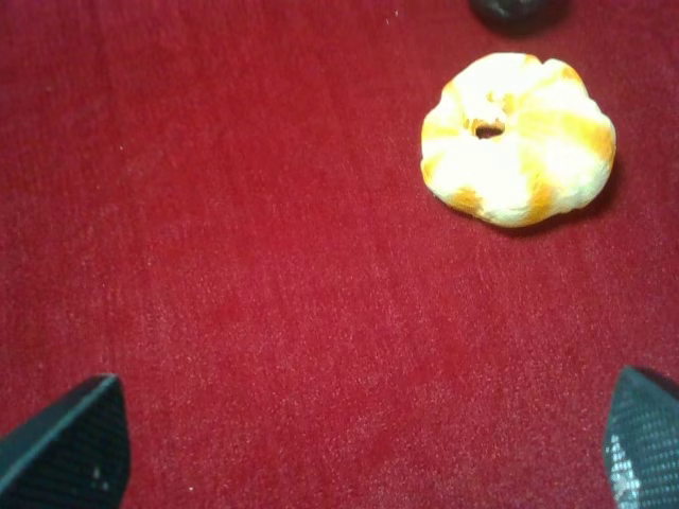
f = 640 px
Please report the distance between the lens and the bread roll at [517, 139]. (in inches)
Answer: 13.9 in
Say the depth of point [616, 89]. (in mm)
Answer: 406 mm
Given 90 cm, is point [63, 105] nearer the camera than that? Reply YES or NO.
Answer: YES
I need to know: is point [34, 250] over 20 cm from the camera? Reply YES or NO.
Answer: YES
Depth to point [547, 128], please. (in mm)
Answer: 346 mm
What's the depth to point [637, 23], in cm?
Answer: 42.1 cm
